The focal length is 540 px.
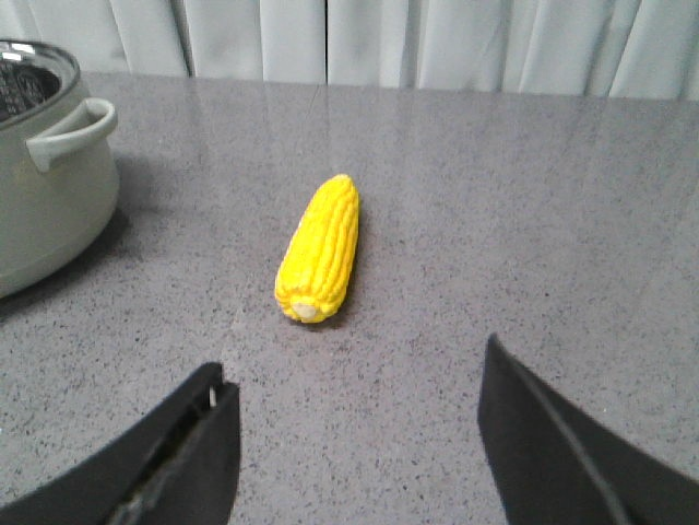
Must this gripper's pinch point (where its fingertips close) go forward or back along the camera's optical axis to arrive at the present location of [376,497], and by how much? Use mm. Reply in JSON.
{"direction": "forward", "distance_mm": 179}

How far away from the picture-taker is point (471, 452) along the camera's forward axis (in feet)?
1.042

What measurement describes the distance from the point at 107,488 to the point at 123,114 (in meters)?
0.680

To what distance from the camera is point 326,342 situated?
1.255 feet

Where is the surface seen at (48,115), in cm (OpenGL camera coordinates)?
(-20.2, 9.1, -36.8)

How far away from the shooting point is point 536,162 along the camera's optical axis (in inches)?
23.26

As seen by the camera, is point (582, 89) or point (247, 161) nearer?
point (247, 161)

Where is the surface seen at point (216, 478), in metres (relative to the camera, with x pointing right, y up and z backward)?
(-0.024, -0.042, -0.101)

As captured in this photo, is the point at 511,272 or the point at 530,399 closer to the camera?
the point at 530,399

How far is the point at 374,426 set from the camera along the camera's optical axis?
0.330 metres

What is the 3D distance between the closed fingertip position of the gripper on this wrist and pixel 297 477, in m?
0.212

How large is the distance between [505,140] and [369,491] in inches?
18.03

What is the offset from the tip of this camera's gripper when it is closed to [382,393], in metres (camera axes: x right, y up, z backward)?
(0.021, -0.061, -0.233)

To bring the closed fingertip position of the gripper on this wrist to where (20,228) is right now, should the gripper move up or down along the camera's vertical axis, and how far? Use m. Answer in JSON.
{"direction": "up", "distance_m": 0.047}

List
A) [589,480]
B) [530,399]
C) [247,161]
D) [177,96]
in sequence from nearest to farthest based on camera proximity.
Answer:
[589,480] → [530,399] → [247,161] → [177,96]

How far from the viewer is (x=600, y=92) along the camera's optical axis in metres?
0.743

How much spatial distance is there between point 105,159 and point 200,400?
15.64 inches

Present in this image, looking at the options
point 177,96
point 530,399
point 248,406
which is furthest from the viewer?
point 177,96

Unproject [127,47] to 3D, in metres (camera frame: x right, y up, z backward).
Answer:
(-0.304, 0.280, -0.753)

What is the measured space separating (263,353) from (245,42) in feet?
1.718

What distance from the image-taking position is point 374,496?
296mm

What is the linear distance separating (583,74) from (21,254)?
68.8cm

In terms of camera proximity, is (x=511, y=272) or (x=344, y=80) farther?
(x=344, y=80)

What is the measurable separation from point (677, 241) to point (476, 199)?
0.177 m

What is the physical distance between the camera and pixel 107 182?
0.445m

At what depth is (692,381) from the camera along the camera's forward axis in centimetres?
36.0

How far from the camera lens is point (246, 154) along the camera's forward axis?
1.964 ft
